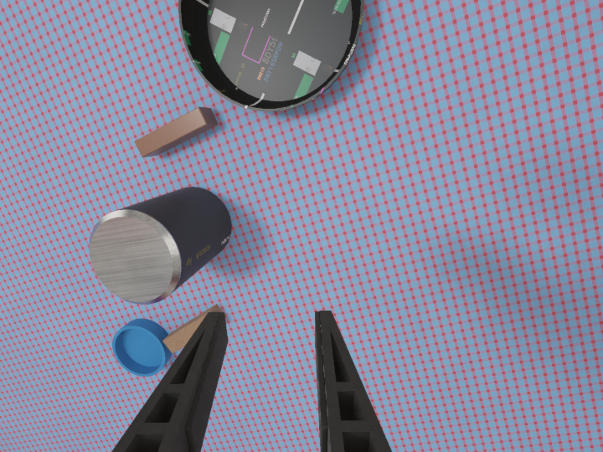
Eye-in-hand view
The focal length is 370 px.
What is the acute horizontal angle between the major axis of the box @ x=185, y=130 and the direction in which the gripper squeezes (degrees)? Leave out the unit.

23

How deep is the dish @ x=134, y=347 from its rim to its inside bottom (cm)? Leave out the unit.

1.3

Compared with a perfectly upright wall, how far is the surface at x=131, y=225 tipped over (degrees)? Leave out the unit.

90

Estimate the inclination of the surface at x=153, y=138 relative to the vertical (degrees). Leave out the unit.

90

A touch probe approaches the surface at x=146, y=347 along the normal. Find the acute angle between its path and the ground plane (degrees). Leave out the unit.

90

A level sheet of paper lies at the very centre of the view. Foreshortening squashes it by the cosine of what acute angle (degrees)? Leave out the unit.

18

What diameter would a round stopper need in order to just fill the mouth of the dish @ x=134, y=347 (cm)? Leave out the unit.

5.7

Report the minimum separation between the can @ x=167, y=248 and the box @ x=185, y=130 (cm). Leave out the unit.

3.8

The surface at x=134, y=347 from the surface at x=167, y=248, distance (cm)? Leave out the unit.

22.9

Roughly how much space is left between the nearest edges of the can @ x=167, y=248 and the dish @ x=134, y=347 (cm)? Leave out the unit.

9.6

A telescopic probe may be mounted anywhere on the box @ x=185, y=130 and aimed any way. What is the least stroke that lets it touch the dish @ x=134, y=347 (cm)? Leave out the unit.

18.5

